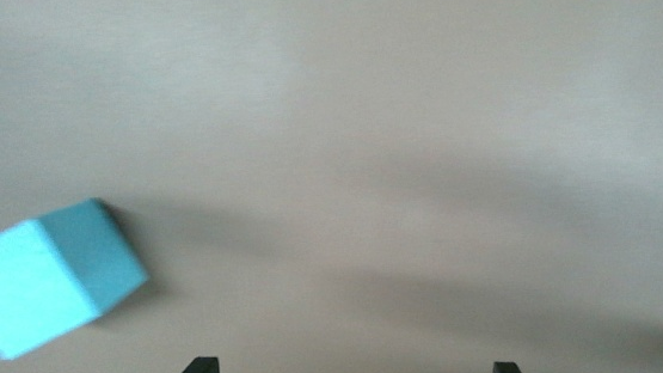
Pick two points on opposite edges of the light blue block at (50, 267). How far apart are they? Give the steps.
True span ≈ 6.2 cm
Edge pixels: (27, 220), (79, 326)
Span in pixels = sqrt((79 - 27)^2 + (326 - 220)^2) = 118 px
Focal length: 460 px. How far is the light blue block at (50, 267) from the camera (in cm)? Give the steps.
Depth = focal length * true span / span in pixels = 460 * 6.2 / 118 = 24.2 cm
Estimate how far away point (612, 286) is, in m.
0.33
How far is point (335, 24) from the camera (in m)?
0.28
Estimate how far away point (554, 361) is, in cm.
33.8
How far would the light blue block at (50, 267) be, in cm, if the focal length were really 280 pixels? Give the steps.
Depth = focal length * true span / span in pixels = 280 * 6.2 / 118 = 14.7 cm
